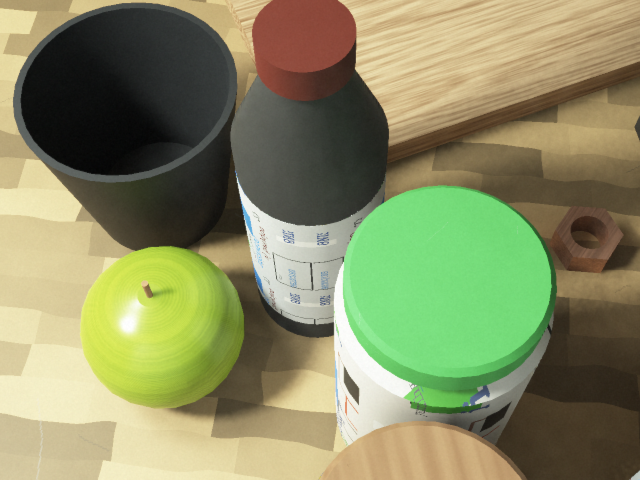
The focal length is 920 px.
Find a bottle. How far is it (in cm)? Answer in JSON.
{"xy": [306, 158], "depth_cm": 28.3}
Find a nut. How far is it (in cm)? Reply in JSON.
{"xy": [591, 225], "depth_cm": 41.1}
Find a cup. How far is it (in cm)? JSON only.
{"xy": [134, 119], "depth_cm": 42.5}
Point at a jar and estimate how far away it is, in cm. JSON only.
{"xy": [440, 313], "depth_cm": 25.9}
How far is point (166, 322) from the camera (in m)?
0.337
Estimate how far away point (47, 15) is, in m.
0.485
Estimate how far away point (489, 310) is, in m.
0.259
